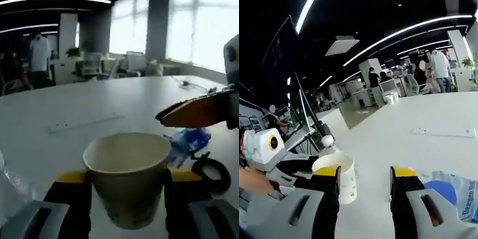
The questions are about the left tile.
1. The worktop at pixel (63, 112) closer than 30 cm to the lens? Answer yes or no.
No.
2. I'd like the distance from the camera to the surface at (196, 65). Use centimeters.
207.9 cm.
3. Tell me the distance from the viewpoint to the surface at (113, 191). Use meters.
0.089 m.
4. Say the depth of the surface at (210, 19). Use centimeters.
155.1 cm.
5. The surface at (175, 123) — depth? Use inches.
4.7 in.
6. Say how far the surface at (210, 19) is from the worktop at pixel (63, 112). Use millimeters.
2546 mm.
